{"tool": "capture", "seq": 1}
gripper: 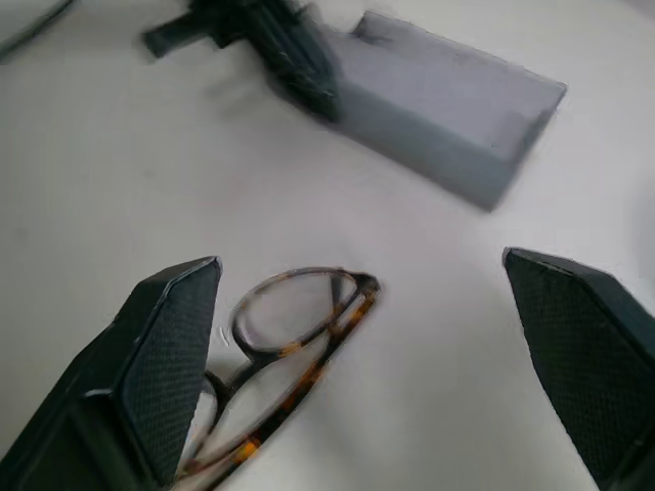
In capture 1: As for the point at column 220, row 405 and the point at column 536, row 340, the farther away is the point at column 220, row 405.
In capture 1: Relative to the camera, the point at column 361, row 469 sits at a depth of 5 inches.
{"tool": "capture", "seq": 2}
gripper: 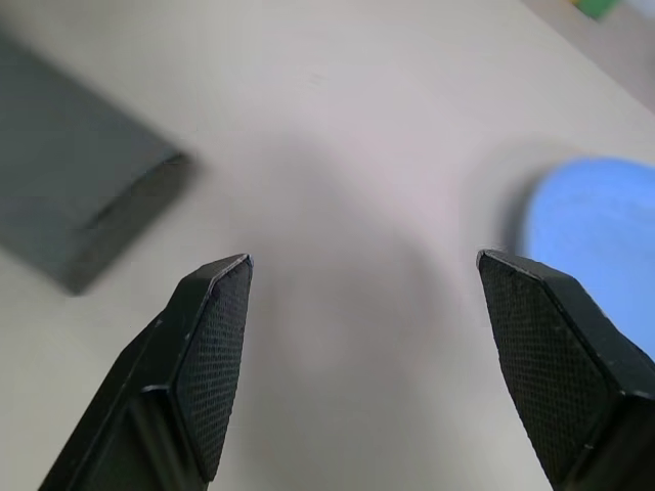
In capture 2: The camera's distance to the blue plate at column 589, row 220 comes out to 9 inches.
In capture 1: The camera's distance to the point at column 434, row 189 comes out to 9 inches.
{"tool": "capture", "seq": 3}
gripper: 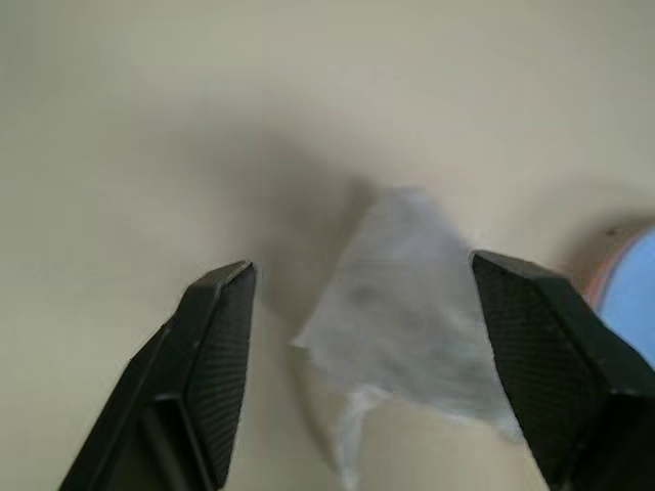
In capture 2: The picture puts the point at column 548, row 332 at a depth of 3 inches.
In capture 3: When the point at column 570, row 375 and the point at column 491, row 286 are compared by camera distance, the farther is the point at column 491, row 286.
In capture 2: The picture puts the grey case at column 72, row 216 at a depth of 5 inches.
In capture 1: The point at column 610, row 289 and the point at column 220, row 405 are 5 inches apart.
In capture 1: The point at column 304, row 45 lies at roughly 9 inches from the camera.
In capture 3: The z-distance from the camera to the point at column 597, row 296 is 7 inches.
